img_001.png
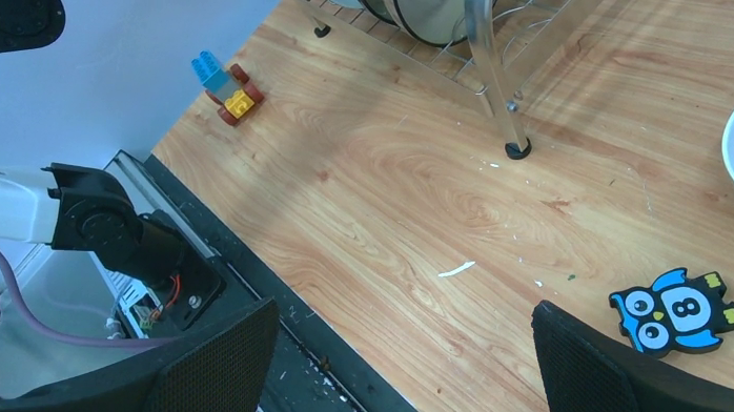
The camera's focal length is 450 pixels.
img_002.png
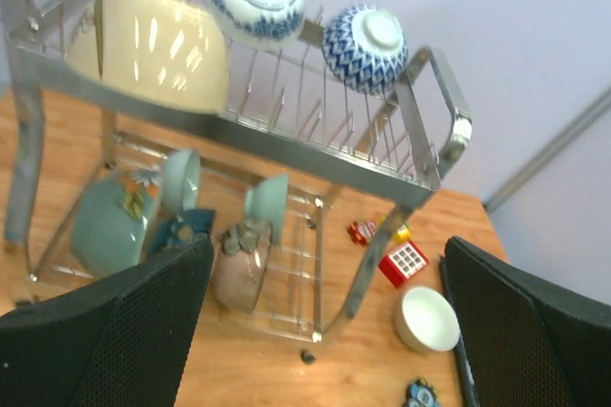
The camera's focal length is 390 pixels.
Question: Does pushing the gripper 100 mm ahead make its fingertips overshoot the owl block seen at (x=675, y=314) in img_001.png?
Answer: Yes.

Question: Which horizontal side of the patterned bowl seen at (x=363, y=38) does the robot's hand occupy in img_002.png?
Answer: Left.

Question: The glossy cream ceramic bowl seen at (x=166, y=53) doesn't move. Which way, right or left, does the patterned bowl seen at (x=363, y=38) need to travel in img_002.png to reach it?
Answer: Left.

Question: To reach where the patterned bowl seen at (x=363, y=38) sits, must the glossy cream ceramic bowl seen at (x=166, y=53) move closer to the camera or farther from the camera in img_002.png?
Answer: Farther.

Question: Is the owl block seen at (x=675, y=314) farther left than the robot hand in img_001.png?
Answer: No.

